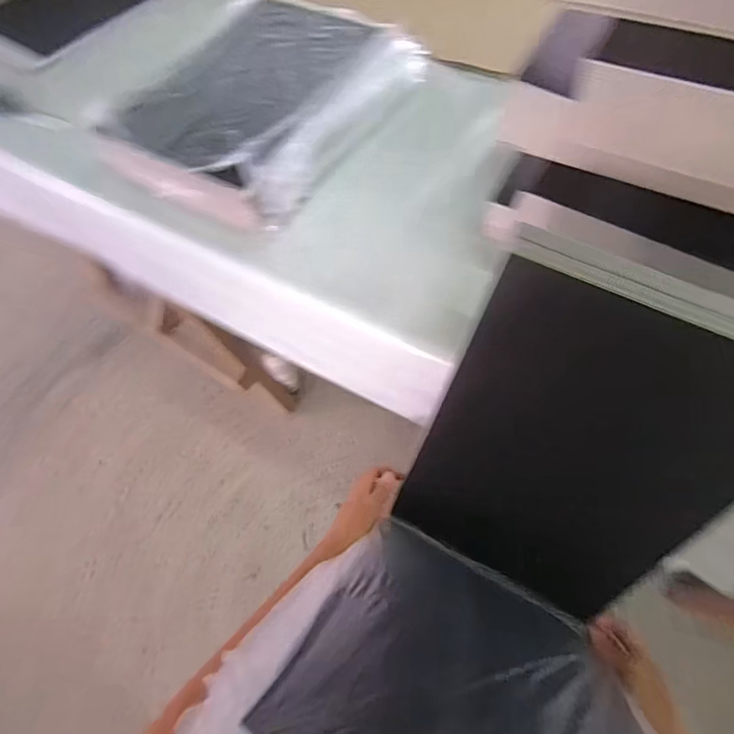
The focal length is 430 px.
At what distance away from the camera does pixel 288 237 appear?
1.743 ft

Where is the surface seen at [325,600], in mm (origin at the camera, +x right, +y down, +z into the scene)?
(-29, 162, 306)

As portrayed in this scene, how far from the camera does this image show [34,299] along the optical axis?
1.35 meters

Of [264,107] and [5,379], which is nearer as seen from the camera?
[264,107]

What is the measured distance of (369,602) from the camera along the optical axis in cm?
32.0

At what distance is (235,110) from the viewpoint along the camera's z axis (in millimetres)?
511

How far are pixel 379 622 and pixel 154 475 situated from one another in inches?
42.83

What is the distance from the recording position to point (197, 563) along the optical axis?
1103 millimetres

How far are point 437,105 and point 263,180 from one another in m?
0.31

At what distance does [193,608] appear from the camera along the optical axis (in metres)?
1.06

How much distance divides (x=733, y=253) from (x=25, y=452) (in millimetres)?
1574

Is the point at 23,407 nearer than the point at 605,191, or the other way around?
the point at 605,191

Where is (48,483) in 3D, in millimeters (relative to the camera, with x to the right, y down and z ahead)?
(-859, 310, 1165)

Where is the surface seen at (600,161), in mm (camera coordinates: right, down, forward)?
(220, -195, 396)

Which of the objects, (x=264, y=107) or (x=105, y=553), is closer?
(x=264, y=107)

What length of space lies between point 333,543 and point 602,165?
46.7 centimetres

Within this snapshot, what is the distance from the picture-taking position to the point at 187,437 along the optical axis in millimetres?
1247

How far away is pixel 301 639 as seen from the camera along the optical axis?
264 millimetres

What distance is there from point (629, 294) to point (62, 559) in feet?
4.42

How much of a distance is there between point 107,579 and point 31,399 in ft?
1.94

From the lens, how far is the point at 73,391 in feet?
4.23

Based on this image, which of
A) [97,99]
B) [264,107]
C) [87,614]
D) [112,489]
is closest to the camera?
[264,107]

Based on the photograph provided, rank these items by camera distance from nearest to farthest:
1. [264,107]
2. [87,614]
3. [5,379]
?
[264,107], [87,614], [5,379]
